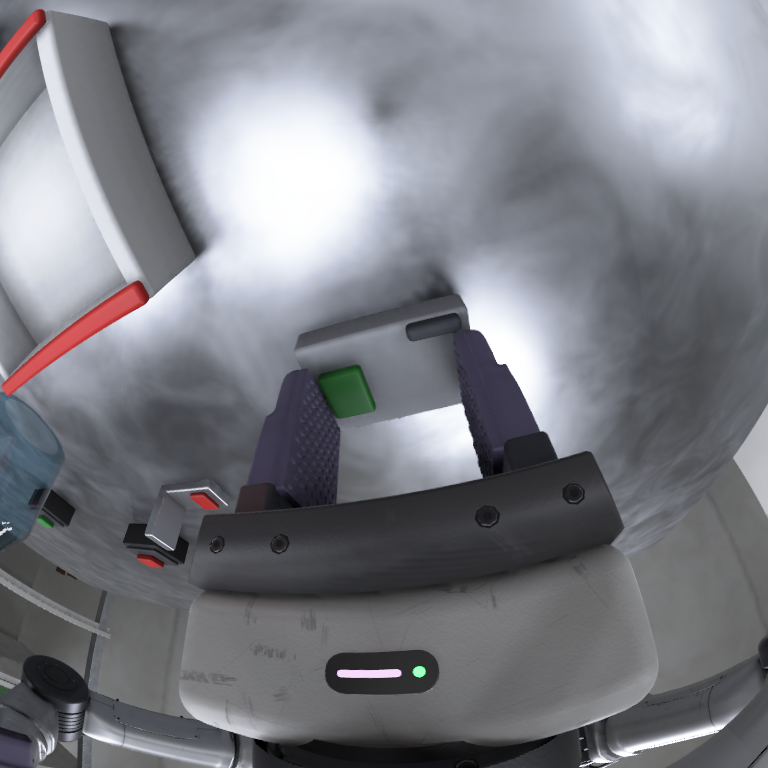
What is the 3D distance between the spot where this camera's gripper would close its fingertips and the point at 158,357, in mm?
113

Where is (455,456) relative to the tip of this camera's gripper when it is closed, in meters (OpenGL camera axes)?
(0.040, -0.042, -0.062)

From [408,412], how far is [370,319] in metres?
0.05

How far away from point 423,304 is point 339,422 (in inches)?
2.53

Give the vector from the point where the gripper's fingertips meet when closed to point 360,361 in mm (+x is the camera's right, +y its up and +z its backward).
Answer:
(-12, 10, 3)

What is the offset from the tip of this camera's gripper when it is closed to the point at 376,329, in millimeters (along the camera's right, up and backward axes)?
(-5, 21, 11)

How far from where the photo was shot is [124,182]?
0.07 metres

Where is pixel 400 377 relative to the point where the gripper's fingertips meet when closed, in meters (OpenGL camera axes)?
(0.004, 0.004, -0.003)

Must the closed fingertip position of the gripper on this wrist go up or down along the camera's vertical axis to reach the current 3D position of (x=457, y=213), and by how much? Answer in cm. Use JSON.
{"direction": "up", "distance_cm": 6.1}

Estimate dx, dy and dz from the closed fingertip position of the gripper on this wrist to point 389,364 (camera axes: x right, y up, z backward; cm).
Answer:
(0.0, 0.9, 0.1)

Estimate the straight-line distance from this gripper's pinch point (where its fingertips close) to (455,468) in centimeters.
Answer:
9.7

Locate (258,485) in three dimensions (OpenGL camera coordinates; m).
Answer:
(-0.034, -0.028, -0.084)

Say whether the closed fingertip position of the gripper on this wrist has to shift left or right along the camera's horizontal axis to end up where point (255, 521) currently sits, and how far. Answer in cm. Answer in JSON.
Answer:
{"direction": "left", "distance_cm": 3.2}

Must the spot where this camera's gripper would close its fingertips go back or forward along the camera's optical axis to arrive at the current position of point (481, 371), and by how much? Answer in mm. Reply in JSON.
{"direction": "back", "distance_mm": 35}

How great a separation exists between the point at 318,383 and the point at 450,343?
0.06m

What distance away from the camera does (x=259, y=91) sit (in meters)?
0.07

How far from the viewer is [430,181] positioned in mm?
98

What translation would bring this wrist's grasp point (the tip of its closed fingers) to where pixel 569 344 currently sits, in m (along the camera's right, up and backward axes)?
(0.087, 0.020, -0.013)

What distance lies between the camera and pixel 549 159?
0.298ft

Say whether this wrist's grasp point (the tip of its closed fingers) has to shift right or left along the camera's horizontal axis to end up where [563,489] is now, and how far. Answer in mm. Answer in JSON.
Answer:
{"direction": "right", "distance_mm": 32}
